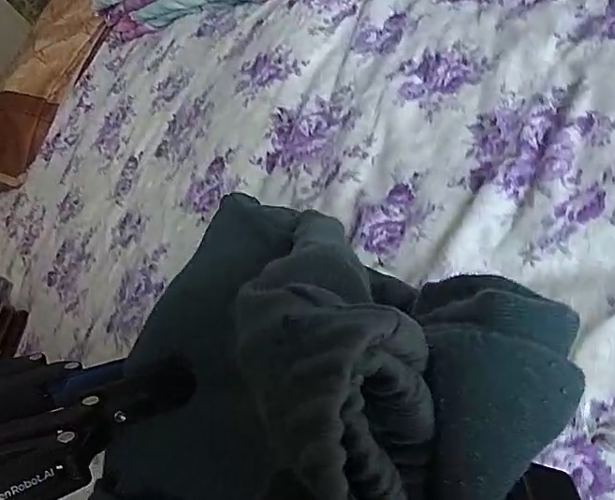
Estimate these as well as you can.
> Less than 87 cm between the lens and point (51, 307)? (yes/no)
Yes.
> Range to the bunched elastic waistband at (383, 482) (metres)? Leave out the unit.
0.090
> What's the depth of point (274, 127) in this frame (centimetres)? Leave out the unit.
40.0
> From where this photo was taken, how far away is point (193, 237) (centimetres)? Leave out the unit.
38.6
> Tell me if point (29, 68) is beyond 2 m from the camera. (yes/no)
No.
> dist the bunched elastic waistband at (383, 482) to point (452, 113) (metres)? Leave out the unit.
0.256
